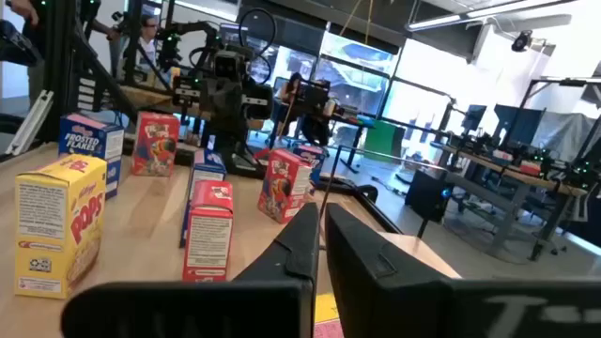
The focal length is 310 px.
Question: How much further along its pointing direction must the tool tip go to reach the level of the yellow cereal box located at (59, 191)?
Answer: The yellow cereal box located at (59, 191) is 136 mm ahead.

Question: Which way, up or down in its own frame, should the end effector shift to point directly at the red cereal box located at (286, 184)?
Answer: For pointing at the red cereal box located at (286, 184), the required vertical shift in the tool frame is down.

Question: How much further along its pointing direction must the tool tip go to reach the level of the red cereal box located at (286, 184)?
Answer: The red cereal box located at (286, 184) is 414 mm ahead.

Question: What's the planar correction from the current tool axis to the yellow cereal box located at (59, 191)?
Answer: In the gripper's frame, pointing the fingers straight at the yellow cereal box located at (59, 191) calls for a shift of 214 mm to the left and 53 mm down.

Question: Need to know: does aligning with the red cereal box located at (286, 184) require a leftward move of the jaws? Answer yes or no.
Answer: Yes

